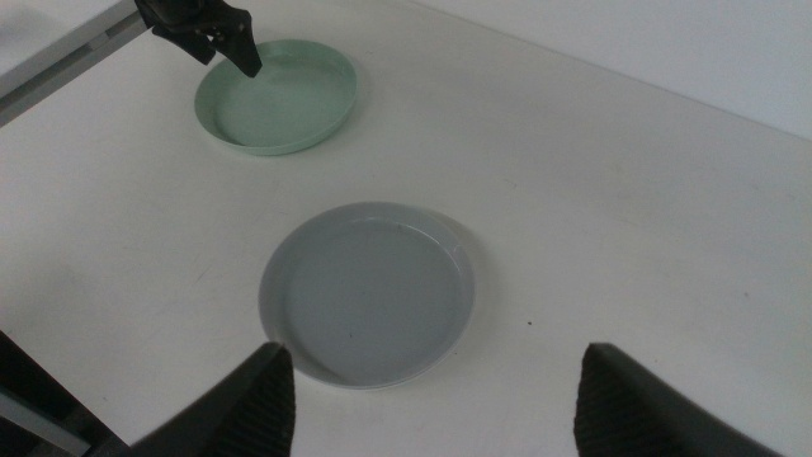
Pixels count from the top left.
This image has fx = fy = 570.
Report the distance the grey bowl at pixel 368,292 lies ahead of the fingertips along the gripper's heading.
35.2 cm

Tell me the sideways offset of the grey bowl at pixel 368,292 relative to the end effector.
left by 3.9 cm

